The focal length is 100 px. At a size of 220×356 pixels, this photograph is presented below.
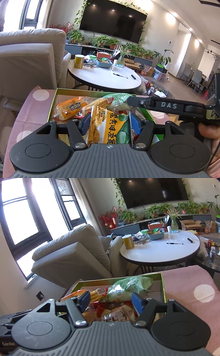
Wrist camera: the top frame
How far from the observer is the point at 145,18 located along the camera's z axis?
2158 millimetres

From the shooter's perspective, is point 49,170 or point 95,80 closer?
point 49,170

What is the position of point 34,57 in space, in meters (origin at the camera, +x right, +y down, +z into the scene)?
(-0.306, -0.139, 0.320)

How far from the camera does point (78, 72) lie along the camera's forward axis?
0.818 m

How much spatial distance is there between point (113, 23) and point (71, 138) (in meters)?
2.666

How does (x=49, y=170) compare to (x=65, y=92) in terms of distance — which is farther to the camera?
(x=65, y=92)

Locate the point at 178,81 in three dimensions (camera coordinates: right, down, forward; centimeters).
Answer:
(287.3, -41.7, 359.6)

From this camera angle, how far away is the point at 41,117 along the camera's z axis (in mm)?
253

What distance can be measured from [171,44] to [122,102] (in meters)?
3.763

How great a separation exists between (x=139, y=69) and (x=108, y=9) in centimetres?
167.6

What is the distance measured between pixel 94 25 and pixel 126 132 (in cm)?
254.2

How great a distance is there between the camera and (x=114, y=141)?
0.380 feet

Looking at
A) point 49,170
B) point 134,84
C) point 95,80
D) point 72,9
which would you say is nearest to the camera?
point 49,170

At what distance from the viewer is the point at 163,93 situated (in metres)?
1.078

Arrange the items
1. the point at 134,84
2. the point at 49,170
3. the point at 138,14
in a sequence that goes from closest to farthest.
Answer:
the point at 49,170
the point at 134,84
the point at 138,14

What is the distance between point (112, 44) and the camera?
233.5 centimetres

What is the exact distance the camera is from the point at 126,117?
5.32 inches

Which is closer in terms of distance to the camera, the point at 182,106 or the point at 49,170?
the point at 49,170

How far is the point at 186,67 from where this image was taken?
3413mm

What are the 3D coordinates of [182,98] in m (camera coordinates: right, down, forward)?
(1.933, 0.184, 2.242)

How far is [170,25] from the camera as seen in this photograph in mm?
2447

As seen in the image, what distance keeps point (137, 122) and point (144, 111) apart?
0.229 meters

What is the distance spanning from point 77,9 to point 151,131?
8.634 feet
